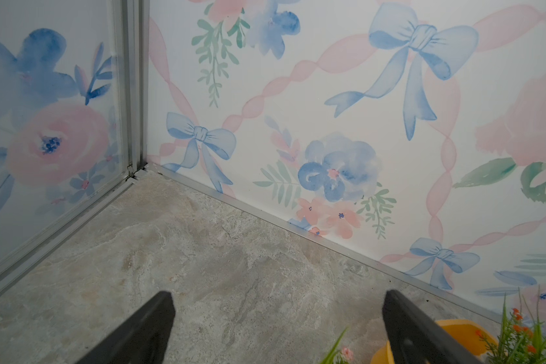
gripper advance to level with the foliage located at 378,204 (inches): 12
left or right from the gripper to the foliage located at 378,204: right
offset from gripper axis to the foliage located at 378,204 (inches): right by 8 and down by 6
